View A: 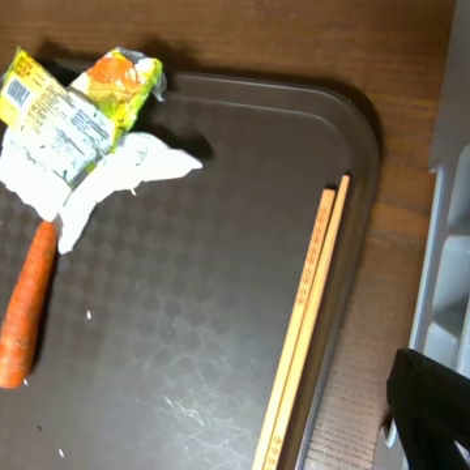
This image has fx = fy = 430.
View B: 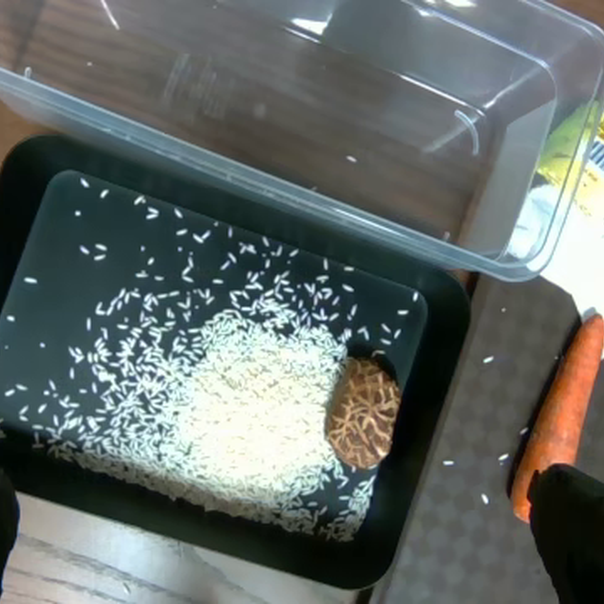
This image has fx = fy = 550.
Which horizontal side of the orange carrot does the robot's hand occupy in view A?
right

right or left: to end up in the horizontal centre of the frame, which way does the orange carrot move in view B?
left

